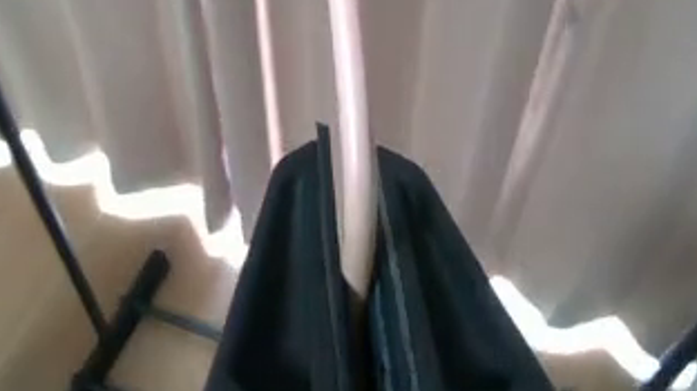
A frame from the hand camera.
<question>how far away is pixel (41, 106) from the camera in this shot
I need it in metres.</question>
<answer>1.25 m</answer>
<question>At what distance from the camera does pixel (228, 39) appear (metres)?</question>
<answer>0.99 m</answer>
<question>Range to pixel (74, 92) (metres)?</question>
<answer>1.20 m</answer>
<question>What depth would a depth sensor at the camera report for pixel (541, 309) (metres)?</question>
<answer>1.24 m</answer>
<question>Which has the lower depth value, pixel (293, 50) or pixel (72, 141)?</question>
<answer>pixel (293, 50)</answer>
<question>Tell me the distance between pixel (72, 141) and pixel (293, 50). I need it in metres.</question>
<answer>0.57 m</answer>
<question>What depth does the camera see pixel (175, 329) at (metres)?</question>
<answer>1.21 m</answer>
